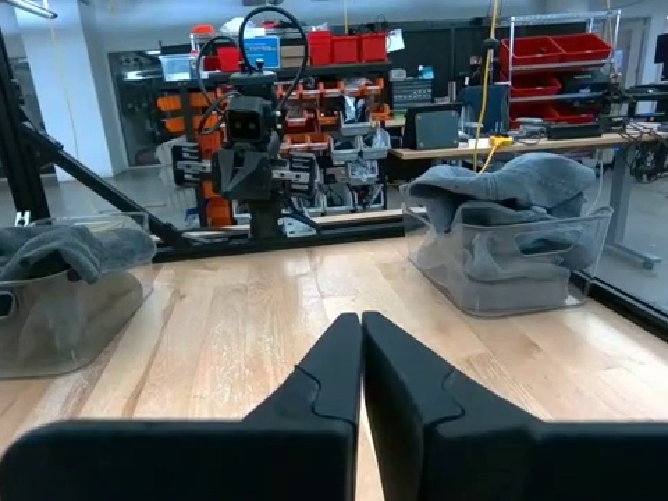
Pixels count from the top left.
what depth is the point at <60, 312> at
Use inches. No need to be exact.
17 in
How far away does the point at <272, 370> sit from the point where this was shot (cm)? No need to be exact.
42 cm
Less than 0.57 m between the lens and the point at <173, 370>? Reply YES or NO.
YES
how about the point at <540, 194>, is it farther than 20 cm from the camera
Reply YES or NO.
YES
